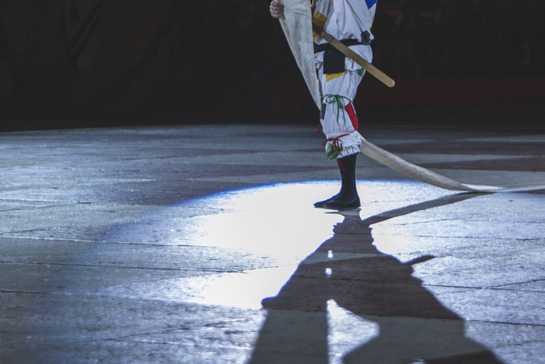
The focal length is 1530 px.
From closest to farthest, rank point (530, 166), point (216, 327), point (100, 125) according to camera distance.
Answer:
point (216, 327)
point (530, 166)
point (100, 125)

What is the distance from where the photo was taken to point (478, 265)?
8.61 m

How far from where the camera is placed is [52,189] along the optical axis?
1284cm

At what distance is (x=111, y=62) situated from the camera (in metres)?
26.1

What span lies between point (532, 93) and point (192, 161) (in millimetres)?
15834

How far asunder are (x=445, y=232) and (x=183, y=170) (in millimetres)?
5067

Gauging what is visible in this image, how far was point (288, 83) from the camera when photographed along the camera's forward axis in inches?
1030

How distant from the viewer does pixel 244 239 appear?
9766 millimetres

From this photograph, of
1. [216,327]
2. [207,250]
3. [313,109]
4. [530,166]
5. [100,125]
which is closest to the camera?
[216,327]

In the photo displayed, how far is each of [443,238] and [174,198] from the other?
3005 millimetres

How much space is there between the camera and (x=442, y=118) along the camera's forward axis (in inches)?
949

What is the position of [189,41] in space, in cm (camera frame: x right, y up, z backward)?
(-147, 249, -2705)

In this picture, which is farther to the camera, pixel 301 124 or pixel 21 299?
pixel 301 124

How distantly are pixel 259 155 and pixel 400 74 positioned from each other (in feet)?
42.9

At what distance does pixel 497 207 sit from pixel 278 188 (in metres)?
2.18

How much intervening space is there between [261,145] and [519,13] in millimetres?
14773

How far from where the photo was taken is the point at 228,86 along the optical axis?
84.3ft

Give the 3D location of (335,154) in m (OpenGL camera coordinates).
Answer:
(0.47, 0.21, -11.44)

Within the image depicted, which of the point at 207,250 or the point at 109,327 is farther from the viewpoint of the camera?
the point at 207,250

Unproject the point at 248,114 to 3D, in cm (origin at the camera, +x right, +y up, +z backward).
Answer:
(-40, 111, -2518)

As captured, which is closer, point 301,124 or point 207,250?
point 207,250

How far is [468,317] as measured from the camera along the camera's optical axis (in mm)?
7029

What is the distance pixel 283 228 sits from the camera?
33.8 ft
